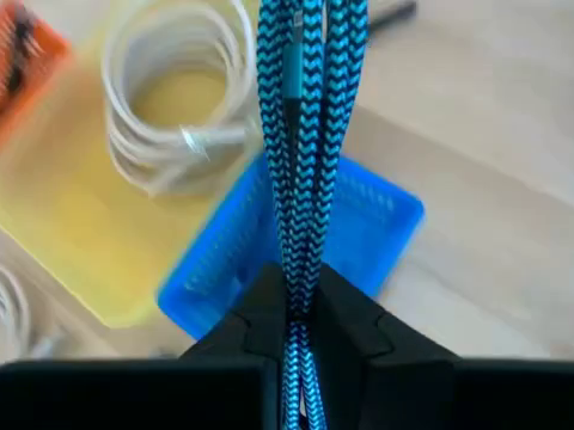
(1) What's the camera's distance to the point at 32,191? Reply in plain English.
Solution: The depth of the point at 32,191 is 0.347 m.
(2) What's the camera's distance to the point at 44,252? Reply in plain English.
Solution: The depth of the point at 44,252 is 0.340 m.
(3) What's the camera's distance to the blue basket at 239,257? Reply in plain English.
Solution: The depth of the blue basket at 239,257 is 0.299 m.
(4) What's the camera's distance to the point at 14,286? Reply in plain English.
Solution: The depth of the point at 14,286 is 0.336 m.
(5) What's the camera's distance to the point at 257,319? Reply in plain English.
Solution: The depth of the point at 257,319 is 0.071 m.
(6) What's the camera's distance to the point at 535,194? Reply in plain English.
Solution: The depth of the point at 535,194 is 0.294 m.
